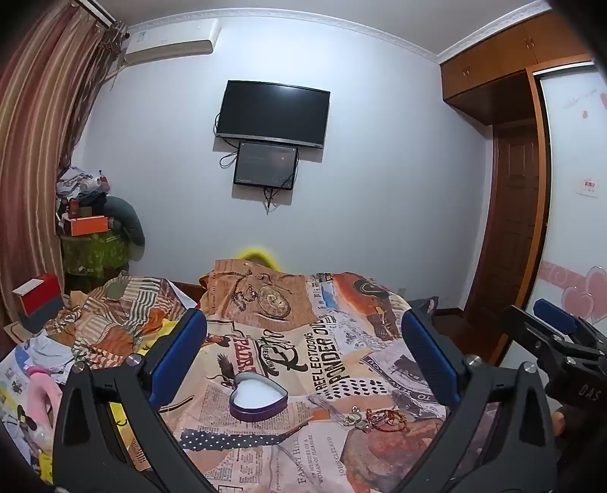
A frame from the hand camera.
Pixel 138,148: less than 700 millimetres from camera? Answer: no
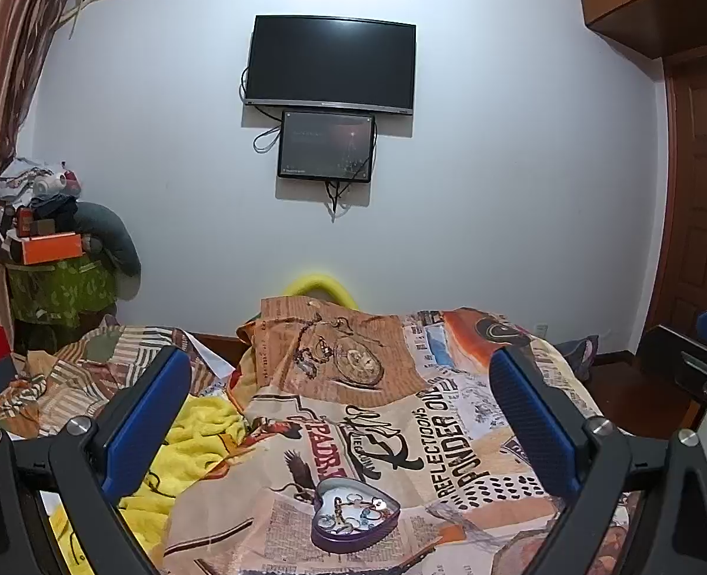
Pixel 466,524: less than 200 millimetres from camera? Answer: no
